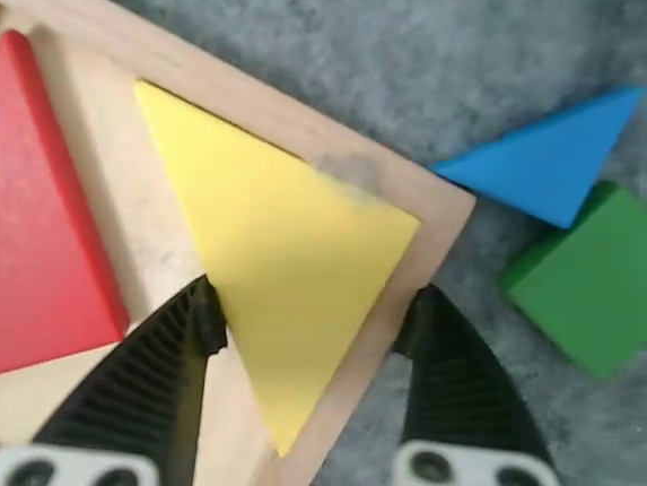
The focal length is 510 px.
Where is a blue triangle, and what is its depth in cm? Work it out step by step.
Pixel: (545, 164)
Opposite edges: (534, 123), (573, 220)
Size in pixels = √((573 − 534)² + (220 − 123)²) = 105 px
Physical size ≈ 2.3 cm
Depth = focal length × physical size / size in pixels = 510 × 2.3 / 105 = 11.2 cm
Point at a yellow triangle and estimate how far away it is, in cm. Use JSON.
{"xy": [286, 226], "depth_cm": 11.6}
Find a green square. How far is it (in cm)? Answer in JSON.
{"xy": [591, 284], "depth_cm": 12.1}
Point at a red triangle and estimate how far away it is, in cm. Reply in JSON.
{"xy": [3, 215], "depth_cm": 11.4}
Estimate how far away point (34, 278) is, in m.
0.12
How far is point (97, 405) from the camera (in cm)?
8.3
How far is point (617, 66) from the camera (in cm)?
11.8
